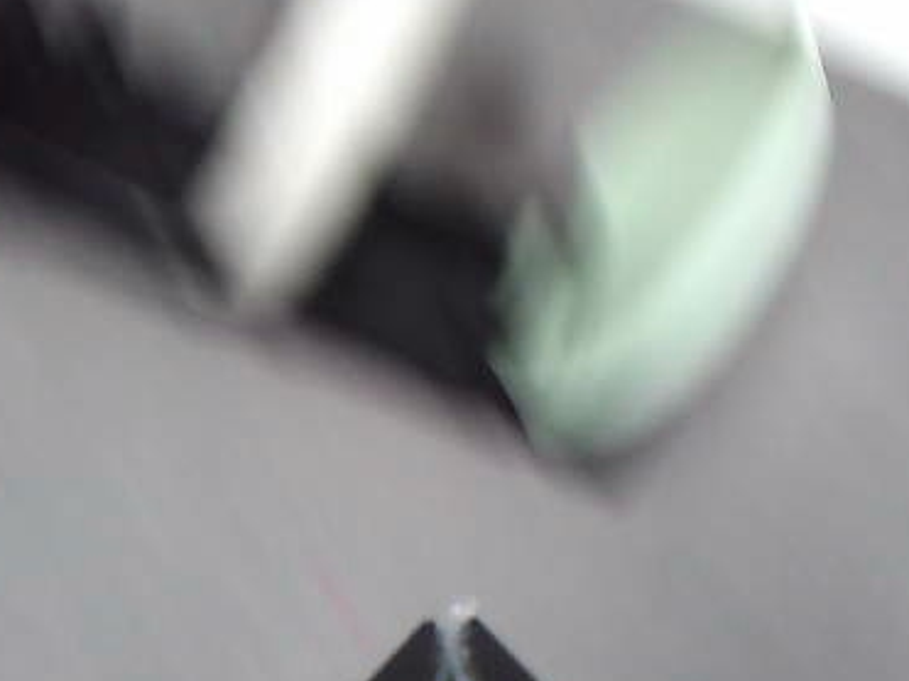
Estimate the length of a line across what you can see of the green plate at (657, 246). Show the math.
True size: about 21.9 cm
Edge pixels: (529, 439), (802, 17)
Size in the image = sqrt((802 - 529)^2 + (439 - 17)^2) = 503 px
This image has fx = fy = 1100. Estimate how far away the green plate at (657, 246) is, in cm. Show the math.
Distance from the camera = focal length * true size / size in the image = 1100 * 21.9 / 503 = 47.9 cm
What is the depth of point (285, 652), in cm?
46.0
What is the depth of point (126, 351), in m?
0.511
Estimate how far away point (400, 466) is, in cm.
52.2
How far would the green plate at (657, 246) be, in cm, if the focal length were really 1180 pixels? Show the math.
Distance from the camera = focal length * true size / size in the image = 1180 * 21.9 / 503 = 51.4 cm
